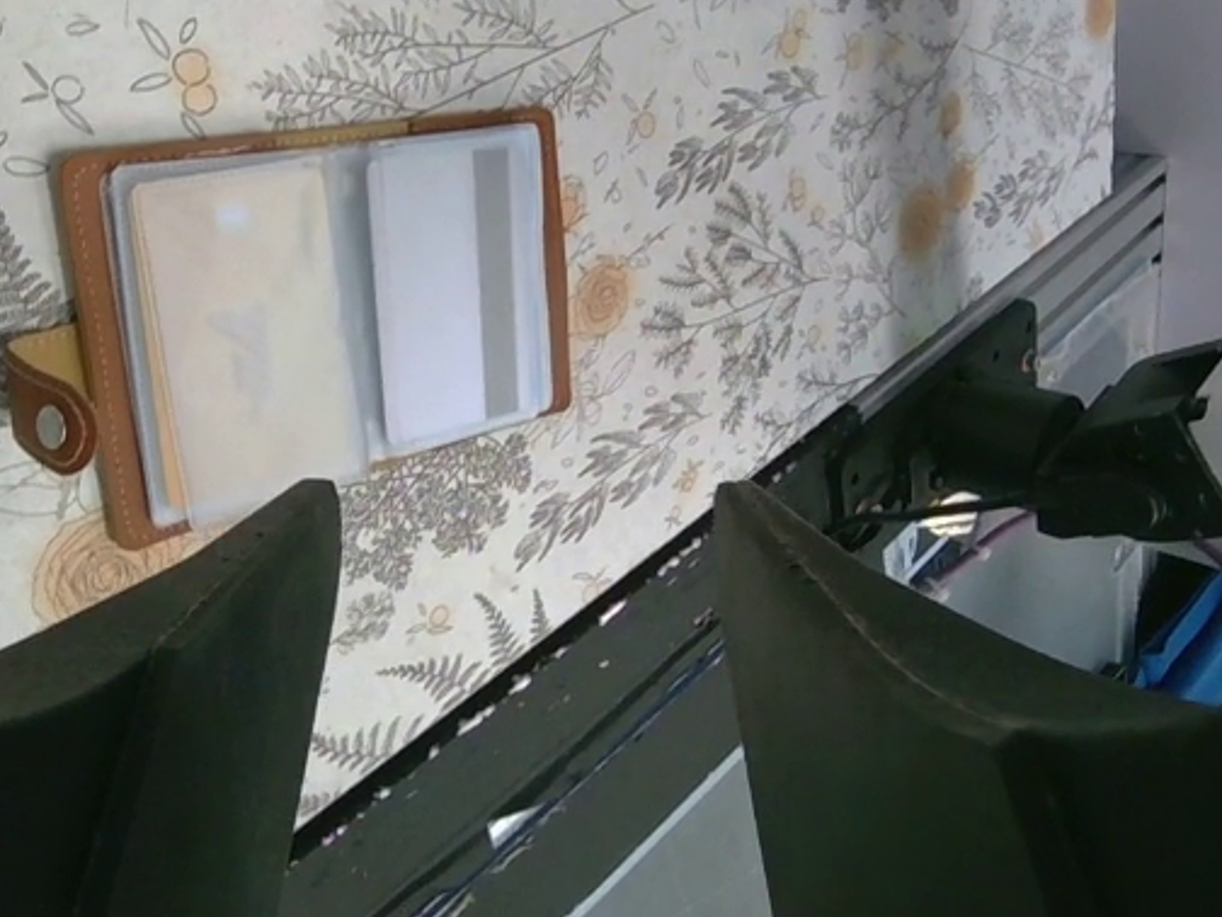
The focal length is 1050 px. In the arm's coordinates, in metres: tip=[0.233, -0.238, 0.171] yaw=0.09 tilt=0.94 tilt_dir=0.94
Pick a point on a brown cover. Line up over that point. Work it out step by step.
Brown cover: at (66, 362)
Going straight down, the gripper lands at: (131, 332)
Error right in the image ~ -0.014 m
Error up in the image ~ -0.007 m
Image right, in the arm's axes = (cos(yaw), sin(yaw)) = (cos(0.09), sin(0.09)) = (0.996, 0.090)
Image up, in the arm's axes = (-sin(yaw), cos(yaw)) = (-0.090, 0.996)
Move = error right * image right + error up * image up = -0.014 * (0.996, 0.090) + (-0.007) * (-0.090, 0.996) = (-0.013, -0.008) m
New position = tip + move = (0.233, -0.238) + (-0.013, -0.008) = (0.220, -0.246) m
Distance to move = sqrt((-0.013)**2 + (-0.008)**2) = 0.015 m
Lined up to begin with (within 0.02 m)? 0.015 < 0.02, so yes
